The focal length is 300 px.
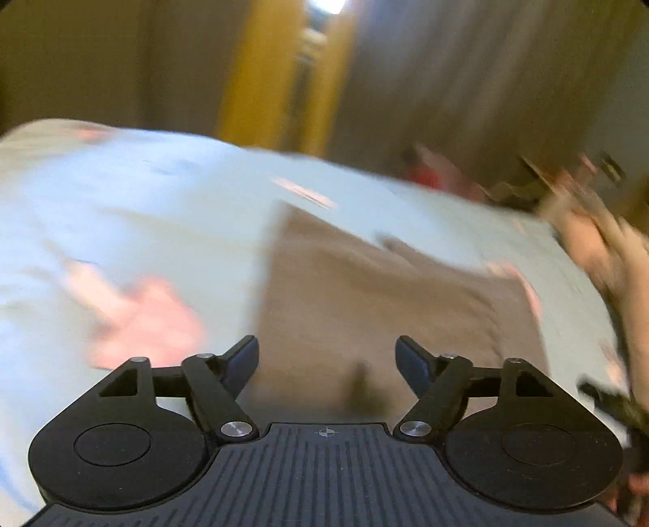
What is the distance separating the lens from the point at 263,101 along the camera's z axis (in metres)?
0.973

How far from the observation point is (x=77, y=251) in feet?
0.766

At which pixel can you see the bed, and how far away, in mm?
[134, 211], 293 mm

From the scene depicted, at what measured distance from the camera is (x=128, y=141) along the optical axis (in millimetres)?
376

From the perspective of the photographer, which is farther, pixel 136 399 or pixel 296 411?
pixel 296 411

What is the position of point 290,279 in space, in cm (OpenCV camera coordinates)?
(-3.9, 1.2, 30.3)

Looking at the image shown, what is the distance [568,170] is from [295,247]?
1.675 metres

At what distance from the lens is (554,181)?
1.202 metres

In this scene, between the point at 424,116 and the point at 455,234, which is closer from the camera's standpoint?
the point at 455,234

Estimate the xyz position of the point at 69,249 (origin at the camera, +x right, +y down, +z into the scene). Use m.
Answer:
(-0.270, -0.019, 0.230)

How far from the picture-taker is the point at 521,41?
84.9cm

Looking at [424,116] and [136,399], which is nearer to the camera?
[136,399]

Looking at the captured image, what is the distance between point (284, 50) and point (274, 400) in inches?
41.35

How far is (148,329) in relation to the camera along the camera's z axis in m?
0.222

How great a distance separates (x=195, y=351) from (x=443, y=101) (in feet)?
4.354

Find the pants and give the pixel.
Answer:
(385,300)

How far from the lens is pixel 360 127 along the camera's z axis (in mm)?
1144

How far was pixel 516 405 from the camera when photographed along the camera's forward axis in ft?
0.201

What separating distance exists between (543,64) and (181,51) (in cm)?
153.4
